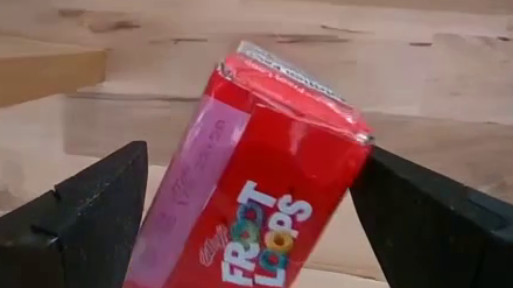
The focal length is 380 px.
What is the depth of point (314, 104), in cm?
8.8
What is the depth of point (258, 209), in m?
0.085
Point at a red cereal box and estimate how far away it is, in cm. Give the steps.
Location: (271, 155)
Opposite edges: (171, 163), (321, 232)
Apparent size = √((321 − 171)² + (232 − 163)²) = 165 px
True size ≈ 3.7 cm
Distance from the camera = focal length × true size / apparent size = 380 × 3.7 / 165 = 8.5 cm
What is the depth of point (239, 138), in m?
0.083
